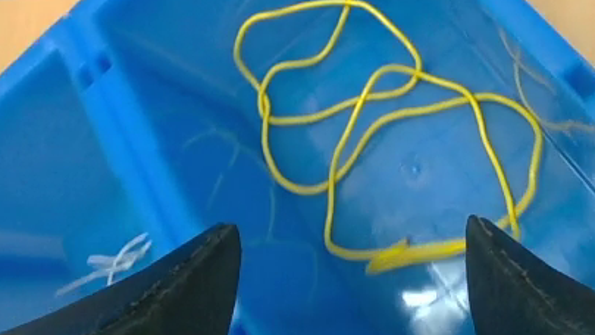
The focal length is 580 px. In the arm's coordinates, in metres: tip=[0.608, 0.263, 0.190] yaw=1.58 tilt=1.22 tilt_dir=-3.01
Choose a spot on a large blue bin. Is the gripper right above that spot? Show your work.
Large blue bin: at (115, 135)
Going straight down, the gripper lands at: (463, 289)
Gap right in the picture ≈ -0.117 m
Gap up in the picture ≈ 0.054 m
Picture right, in the arm's axes = (cos(yaw), sin(yaw)) = (cos(1.58), sin(1.58)) = (-0.009, 1.000)
Picture up, in the arm's axes = (-sin(yaw), cos(yaw)) = (-1.000, -0.009)
Move = gap right × picture right + gap up × picture up = -0.117 × (-0.009, 1.000) + 0.054 × (-1.000, -0.009) = (-0.053, -0.117) m
Target = tip + move = (0.608, 0.263) + (-0.053, -0.117) = (0.555, 0.146) m
Distance to move = √((-0.053)² + (-0.117)²) = 0.128 m
Lined up (within 0.02 m)? 0.128 ≥ 0.02, so no
